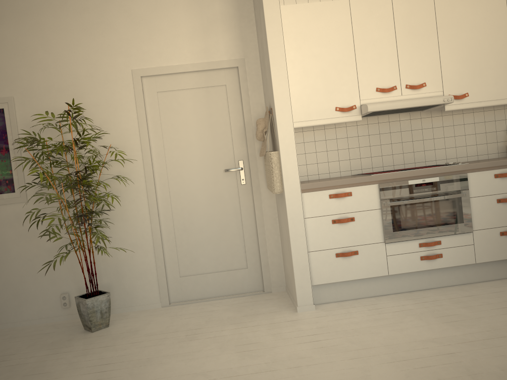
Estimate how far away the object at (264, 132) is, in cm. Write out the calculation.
Edge pixels: (269, 108), (260, 156)
Real size ≈ 39.2 cm
Apparent size = √((269 - 260)² + (156 - 108)²) = 49 px
Focal length ≈ 440 px
Distance from the camera = focal length · real size / apparent size = 440 · 39.2 / 49 = 352.0 cm
